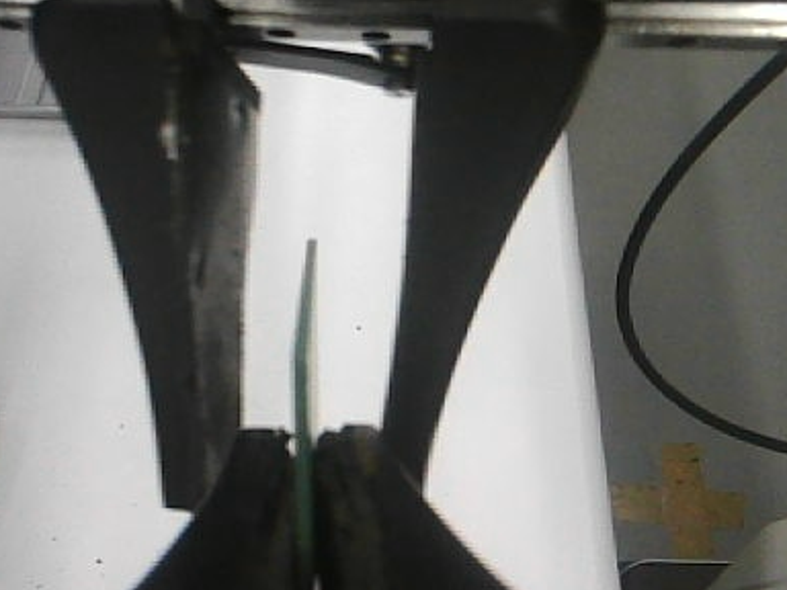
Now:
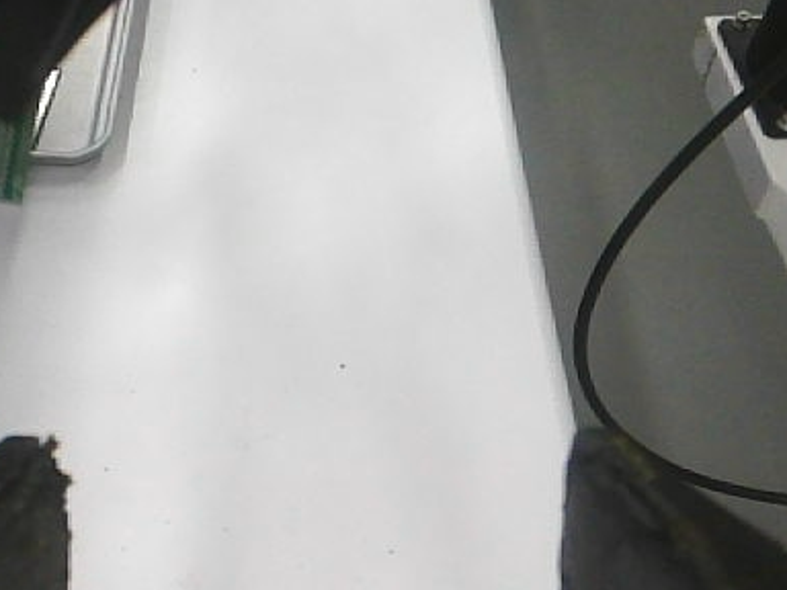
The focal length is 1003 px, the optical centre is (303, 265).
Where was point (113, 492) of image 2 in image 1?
[128, 449]
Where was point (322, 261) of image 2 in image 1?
[346, 219]
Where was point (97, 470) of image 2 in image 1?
[113, 427]
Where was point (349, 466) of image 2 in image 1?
hidden
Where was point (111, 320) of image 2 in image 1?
hidden
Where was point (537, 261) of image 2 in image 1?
[569, 220]
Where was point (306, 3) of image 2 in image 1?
out of view
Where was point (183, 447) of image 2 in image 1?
hidden
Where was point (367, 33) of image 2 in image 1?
out of view
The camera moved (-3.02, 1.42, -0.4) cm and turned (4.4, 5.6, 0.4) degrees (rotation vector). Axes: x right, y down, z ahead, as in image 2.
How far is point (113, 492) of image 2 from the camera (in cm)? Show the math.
Match in image 1: (128, 449)
Lens distortion: small
Corrected for the turn = (128, 449) rotated by (-4.4, -5.6, -0.4) degrees = (22, 537)
Disparity in x = 22 - 113 = -91 px
Pixels from centre = 22 - 303 = -281 px
Depth = (focal length · move right - pixels from centre · move ahead) / disparity = (1003 · (-3.02) - (-281) · (-0.4)) / (-91) = (-3029.06 - 112.4) / (-91) = -3141.46 / (-91) = 34.5 cm
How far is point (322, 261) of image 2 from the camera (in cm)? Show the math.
Match in image 1: (346, 219)
Lens distortion: small
Corrected for the turn = (346, 219) rotated by (-4.4, -5.6, -0.4) degrees = (248, 296)
Disparity in x = 248 - 322 = -74 px
Pixels from centre = 248 - 303 = -55 px
Depth = (focal length · move right - pixels from centre · move ahead) / disparity = (1003 · (-3.02) - (-55) · (-0.4)) / (-74) = (-3029.06 - 22) / (-74) = -3051.06 / (-74) = 41.2 cm
